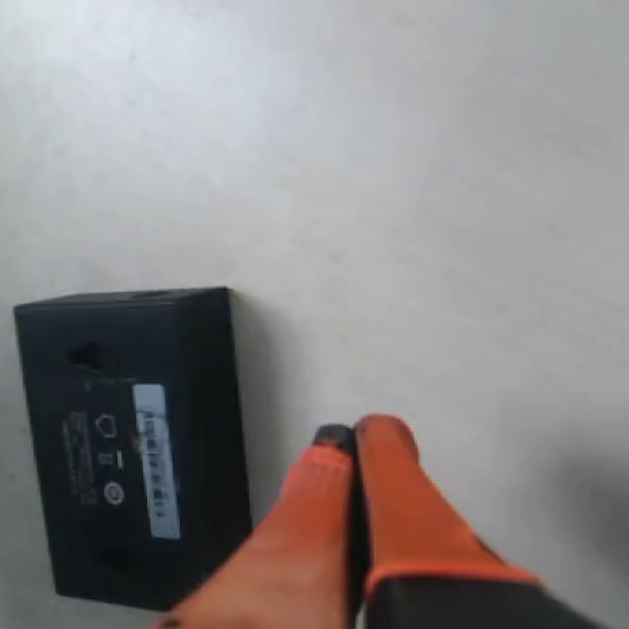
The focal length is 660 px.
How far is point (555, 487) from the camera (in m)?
0.144
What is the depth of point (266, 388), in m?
0.168
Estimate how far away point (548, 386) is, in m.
0.141
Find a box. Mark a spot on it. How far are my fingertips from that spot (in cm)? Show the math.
Where the fingertips would meet: at (359, 484), depth ≈ 12.0 cm
Box: at (134, 443), depth ≈ 15.5 cm
Ahead = object depth - fingertip depth = 15.5 - 12.0 = 3.5 cm
Right of the fingertips ≈ -5.2 cm
Down from the fingertips ≈ 0.0 cm
Straight-line distance = √(ahead² + right² + down²) = √(3.5² + (-5.2)² + 0.0²) = 6.3 cm
